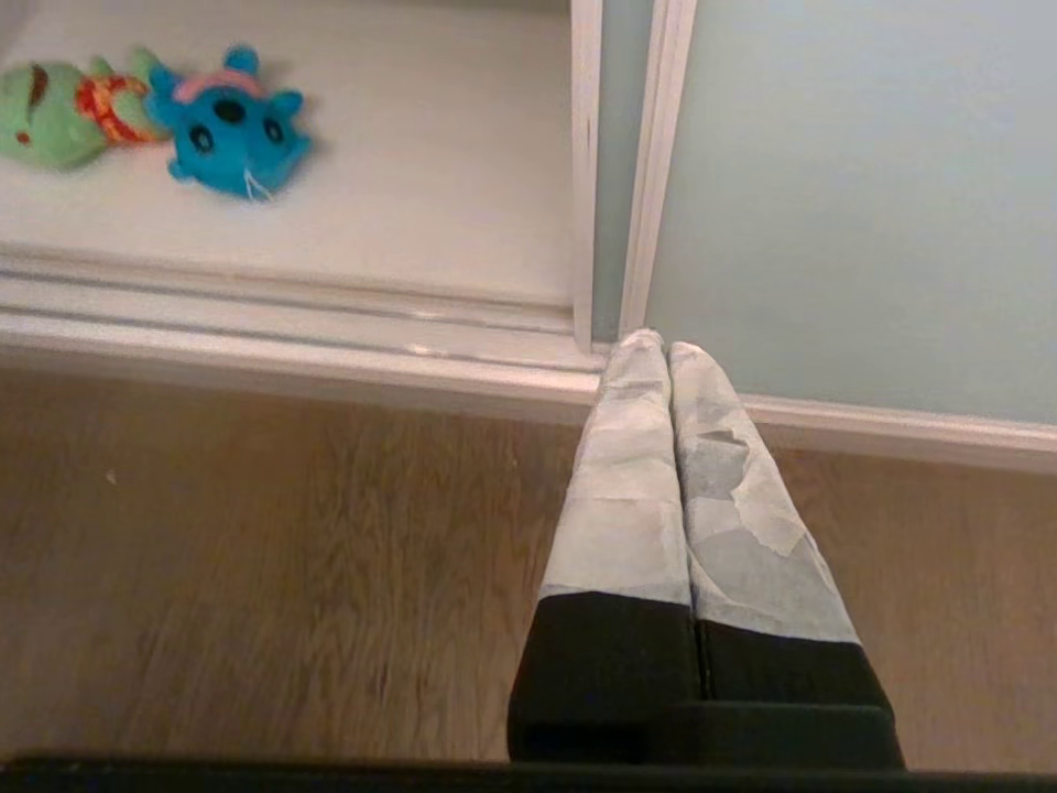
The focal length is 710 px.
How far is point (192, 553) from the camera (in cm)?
70.2
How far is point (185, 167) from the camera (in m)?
0.716
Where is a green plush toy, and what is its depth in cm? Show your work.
Position in the image: (66, 113)
Edges: (61, 63), (75, 166)
Size in the image = √((75 − 61)² + (166 − 63)²) = 104 px
True size ≈ 10.6 cm
Distance from the camera = focal length × true size / size in the image = 710 × 10.6 / 104 = 72.4 cm
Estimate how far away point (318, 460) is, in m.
0.746
